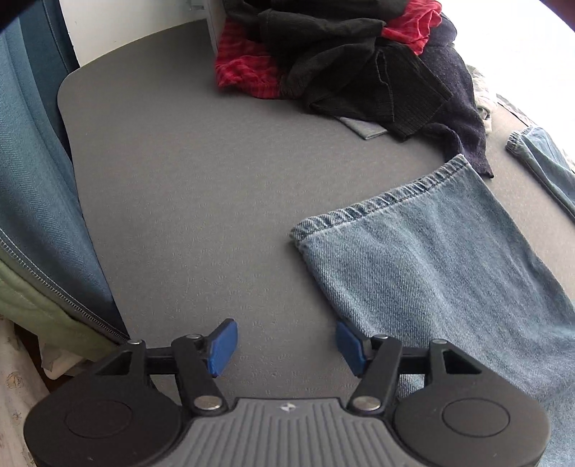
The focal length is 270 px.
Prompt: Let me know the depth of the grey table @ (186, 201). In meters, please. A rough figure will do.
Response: 0.23

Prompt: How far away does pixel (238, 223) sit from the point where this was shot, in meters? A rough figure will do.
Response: 0.22

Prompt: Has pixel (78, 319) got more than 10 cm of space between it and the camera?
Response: Yes.

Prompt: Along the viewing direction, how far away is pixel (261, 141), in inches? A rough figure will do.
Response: 10

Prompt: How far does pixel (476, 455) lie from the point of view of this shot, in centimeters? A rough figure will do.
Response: 4

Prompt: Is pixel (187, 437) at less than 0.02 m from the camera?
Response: No.

